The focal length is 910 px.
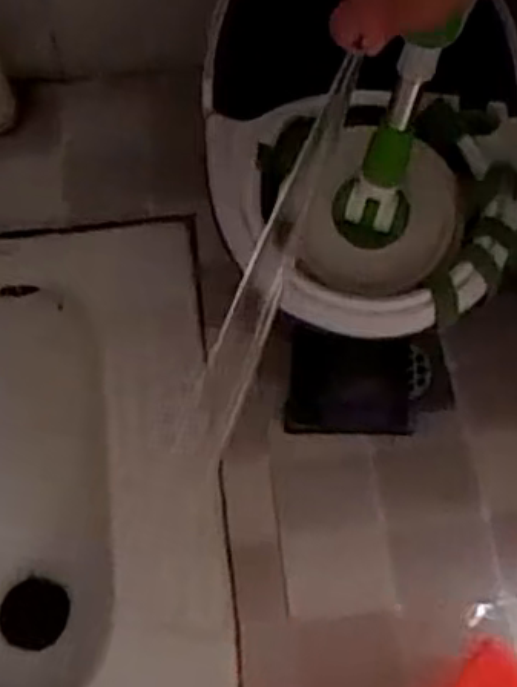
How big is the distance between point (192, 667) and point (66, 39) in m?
0.694

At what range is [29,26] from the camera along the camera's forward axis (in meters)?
1.019

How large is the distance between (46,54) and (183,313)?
1.219 feet

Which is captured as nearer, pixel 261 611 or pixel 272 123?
pixel 272 123

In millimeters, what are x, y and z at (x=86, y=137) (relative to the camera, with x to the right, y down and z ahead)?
(-196, -236, 1011)

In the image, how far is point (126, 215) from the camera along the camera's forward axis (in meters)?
1.001

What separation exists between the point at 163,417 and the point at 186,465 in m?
0.054

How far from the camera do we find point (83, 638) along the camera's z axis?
99.6 cm

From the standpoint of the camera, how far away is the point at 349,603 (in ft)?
2.821

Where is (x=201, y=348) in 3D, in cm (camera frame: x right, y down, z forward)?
(-5.8, 0.3, 93.2)

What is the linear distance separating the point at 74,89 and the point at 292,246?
47.5cm

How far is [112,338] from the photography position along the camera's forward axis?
958 mm

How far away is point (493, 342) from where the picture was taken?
3.128 feet

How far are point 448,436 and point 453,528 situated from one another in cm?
9.2

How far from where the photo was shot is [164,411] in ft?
3.038

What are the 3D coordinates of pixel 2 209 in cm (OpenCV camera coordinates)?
(-28.3, -14.9, 98.5)

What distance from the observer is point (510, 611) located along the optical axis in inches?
34.18

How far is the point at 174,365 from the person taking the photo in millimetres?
934

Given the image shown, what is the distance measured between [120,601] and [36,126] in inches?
20.83
